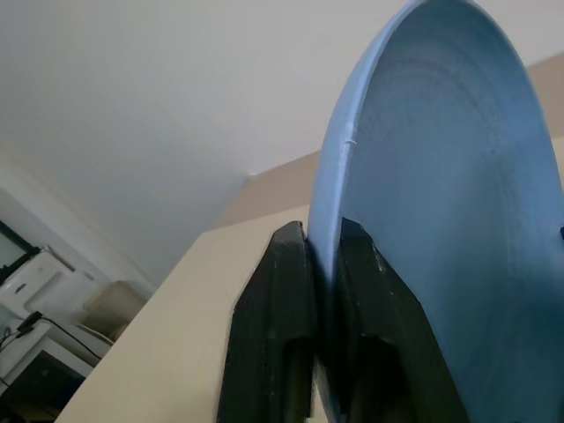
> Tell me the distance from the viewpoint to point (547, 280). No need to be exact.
Approximately 0.17 metres.
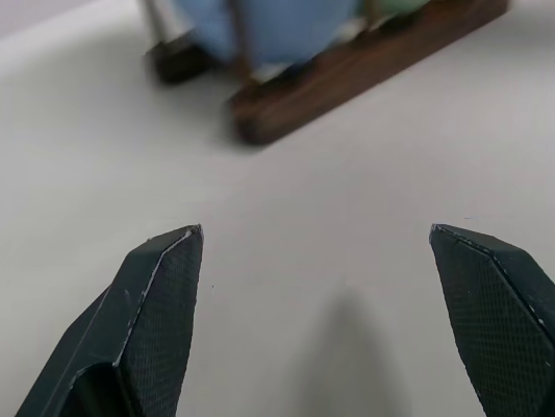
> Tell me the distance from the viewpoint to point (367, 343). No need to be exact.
Approximately 0.11 metres.
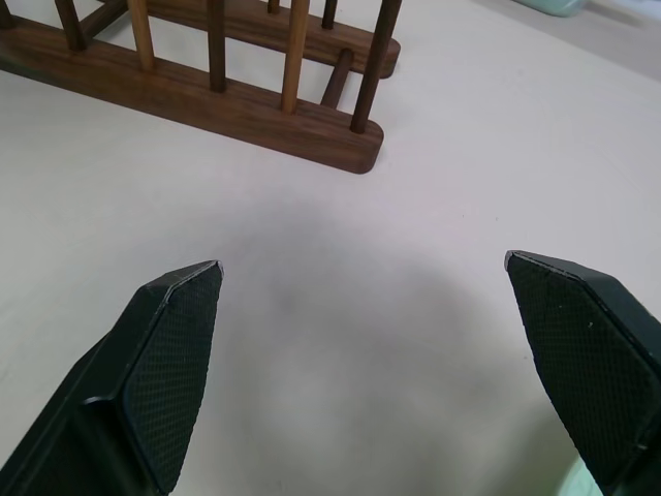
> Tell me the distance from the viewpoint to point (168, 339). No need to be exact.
Approximately 0.07 metres.
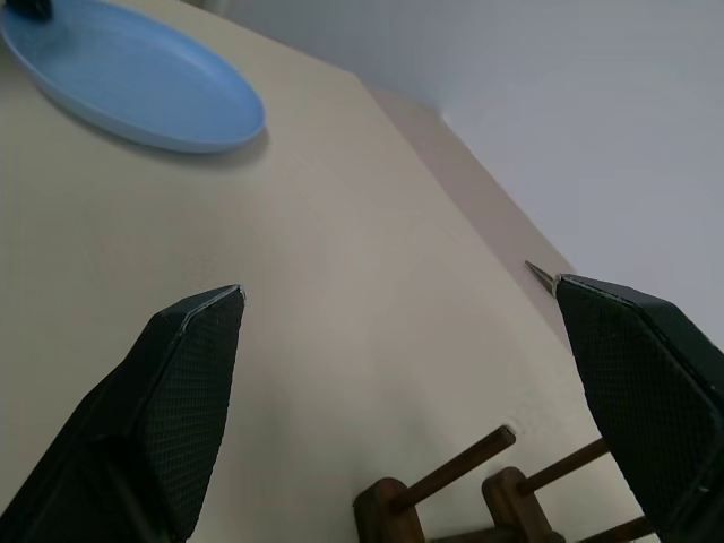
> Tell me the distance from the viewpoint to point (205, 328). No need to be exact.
Approximately 0.08 metres.
